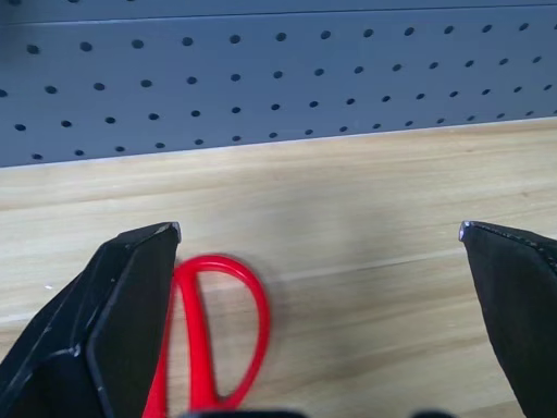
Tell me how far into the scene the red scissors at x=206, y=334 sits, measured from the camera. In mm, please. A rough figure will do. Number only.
207
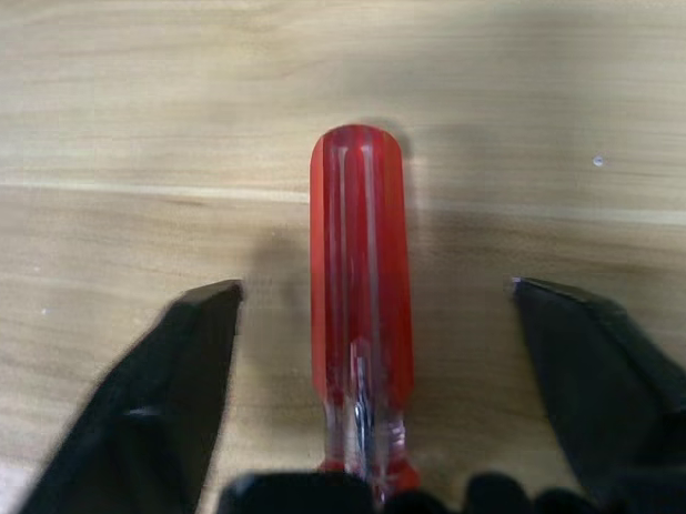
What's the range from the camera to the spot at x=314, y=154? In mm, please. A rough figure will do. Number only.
118
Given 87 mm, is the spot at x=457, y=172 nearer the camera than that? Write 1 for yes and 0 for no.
0
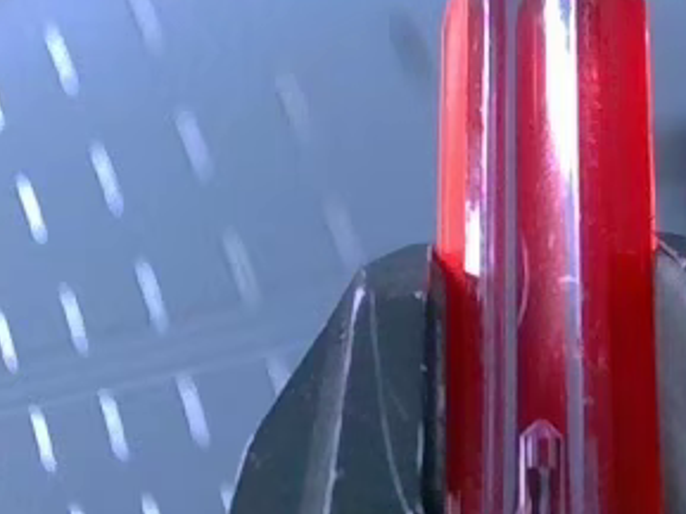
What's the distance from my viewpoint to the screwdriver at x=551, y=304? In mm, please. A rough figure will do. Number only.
91
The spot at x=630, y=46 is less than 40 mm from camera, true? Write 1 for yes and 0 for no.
0
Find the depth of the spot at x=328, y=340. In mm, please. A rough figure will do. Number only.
83
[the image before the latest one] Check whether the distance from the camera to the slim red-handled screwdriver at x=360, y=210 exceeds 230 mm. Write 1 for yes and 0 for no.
0
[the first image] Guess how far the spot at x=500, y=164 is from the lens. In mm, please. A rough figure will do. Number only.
292
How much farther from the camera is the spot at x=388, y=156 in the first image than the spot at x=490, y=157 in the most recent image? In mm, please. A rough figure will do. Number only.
192
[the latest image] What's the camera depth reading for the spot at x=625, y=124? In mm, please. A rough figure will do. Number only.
97
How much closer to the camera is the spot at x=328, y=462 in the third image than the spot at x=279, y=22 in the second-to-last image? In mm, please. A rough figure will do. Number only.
72
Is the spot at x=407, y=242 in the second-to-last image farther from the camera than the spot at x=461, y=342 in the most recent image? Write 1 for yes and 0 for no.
1
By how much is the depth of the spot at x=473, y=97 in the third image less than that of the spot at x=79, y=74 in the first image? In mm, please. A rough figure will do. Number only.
128
